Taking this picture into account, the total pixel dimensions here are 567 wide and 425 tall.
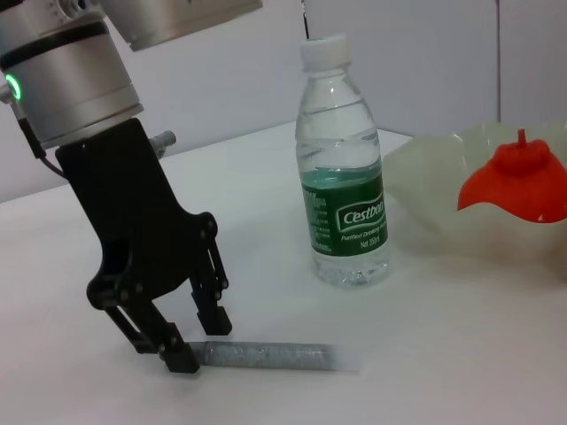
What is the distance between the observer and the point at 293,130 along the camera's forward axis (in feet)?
2.90

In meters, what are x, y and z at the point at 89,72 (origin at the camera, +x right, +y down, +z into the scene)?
(-0.097, -0.069, 0.262)

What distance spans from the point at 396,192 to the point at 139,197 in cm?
22.5

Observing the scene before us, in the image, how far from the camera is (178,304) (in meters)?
0.43

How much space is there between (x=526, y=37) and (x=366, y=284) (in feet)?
1.03

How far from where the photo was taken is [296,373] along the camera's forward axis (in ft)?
1.09

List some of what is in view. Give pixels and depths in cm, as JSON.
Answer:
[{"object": "tube", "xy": [266, 356], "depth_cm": 34.9}, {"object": "bottle", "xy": [343, 177], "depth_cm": 37.1}]

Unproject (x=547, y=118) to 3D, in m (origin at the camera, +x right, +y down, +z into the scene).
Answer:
(0.259, -0.096, 0.543)

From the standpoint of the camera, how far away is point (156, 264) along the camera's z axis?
0.29 metres

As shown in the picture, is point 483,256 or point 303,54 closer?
point 303,54

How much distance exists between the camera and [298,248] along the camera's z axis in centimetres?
49.2

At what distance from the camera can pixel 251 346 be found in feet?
1.17

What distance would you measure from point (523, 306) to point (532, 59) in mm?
293

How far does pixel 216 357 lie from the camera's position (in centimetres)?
35.6

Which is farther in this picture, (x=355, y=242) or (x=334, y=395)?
(x=355, y=242)

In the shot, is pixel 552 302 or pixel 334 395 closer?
pixel 334 395

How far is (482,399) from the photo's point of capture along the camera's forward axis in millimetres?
289

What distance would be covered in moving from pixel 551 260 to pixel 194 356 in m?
0.27
